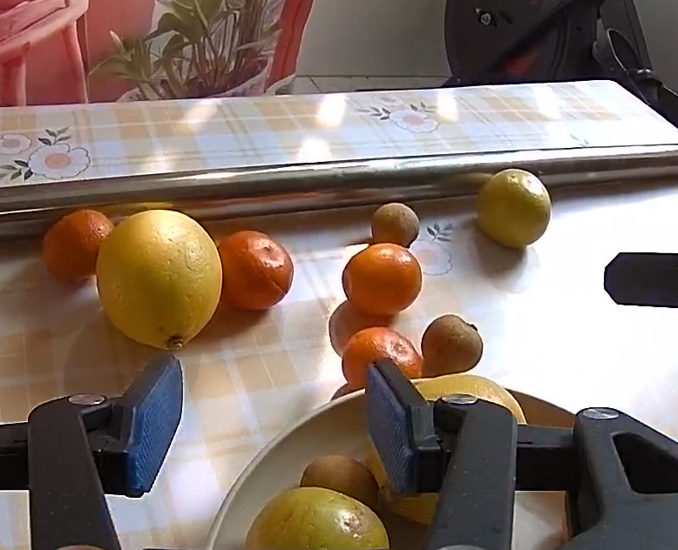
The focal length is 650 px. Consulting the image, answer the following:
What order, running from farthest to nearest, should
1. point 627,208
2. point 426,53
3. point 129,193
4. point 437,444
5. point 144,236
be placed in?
point 426,53 → point 627,208 → point 129,193 → point 144,236 → point 437,444

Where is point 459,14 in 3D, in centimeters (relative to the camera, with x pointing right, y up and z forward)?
(29.3, 60.1, 142.1)

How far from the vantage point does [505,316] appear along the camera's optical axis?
348 mm

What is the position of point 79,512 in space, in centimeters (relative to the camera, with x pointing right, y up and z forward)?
(-3.0, -2.9, 7.0)

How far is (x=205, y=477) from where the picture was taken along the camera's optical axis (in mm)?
242

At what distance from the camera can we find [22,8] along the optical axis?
1.885 feet

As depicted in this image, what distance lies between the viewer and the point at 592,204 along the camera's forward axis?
0.45 meters

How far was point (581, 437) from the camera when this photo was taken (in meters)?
0.09

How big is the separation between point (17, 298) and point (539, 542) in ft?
0.83

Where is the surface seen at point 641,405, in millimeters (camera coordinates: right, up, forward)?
(162, -72, 316)

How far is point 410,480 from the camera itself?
104mm

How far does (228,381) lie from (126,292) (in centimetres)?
6.0

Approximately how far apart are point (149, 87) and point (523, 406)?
733 millimetres

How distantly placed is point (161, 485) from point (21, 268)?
137 mm

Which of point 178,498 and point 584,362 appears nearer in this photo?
point 178,498

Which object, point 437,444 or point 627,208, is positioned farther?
point 627,208

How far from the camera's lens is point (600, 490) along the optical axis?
3.00 inches

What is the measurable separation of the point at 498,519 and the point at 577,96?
62.8cm

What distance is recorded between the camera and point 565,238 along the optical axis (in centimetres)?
41.3

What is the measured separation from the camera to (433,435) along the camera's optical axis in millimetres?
106

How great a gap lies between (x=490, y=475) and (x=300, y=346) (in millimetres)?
223

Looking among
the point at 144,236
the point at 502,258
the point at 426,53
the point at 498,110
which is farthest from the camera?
the point at 426,53
